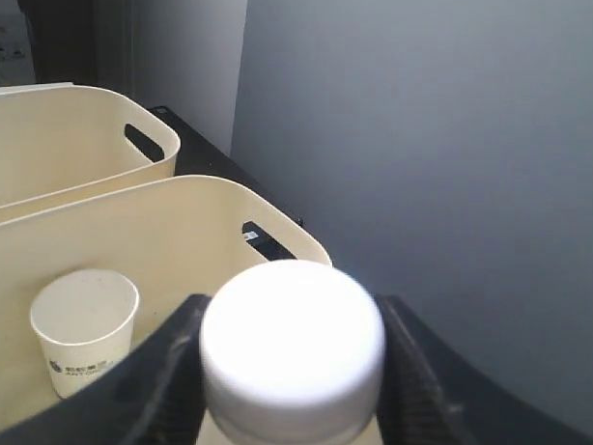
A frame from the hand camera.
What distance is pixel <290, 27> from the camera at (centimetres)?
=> approximately 86.5 centimetres
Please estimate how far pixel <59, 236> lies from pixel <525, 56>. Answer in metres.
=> approximately 0.515 metres
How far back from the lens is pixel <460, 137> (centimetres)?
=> approximately 64.3 centimetres
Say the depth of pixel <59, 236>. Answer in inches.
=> approximately 14.0 inches
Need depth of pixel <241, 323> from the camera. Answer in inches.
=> approximately 3.7 inches
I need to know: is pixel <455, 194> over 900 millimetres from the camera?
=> no
